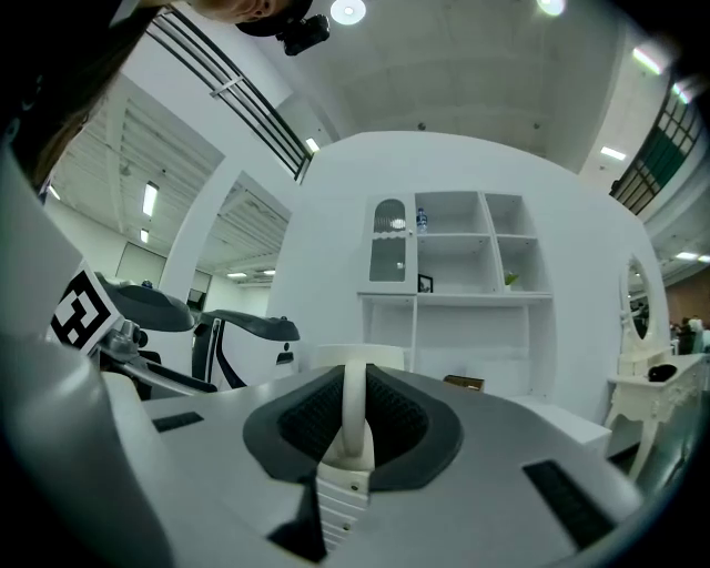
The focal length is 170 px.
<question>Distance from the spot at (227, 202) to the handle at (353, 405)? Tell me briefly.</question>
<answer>Around 271 centimetres.</answer>
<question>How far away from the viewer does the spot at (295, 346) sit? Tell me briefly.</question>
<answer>Close to 105 centimetres.</answer>
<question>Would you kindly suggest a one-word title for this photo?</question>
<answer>Gripper</answer>
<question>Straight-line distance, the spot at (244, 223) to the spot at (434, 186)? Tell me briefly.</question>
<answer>Just about 285 centimetres.</answer>
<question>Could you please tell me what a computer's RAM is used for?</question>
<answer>RAM temporarily holds the data and programs that the computer is currently using.</answer>
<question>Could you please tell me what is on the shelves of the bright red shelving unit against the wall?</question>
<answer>The shelving unit is actually white, and it holds a bottle, a small dark frame and something green, among other things.</answer>
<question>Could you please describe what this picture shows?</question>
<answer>It is a fisheye view past a grey and black gripper towards a white wall with shelves, in a large, brightly lit indoor space with a white table and an oval mirror on the right.</answer>
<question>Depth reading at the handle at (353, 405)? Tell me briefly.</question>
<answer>Somewhere near 10 centimetres.</answer>
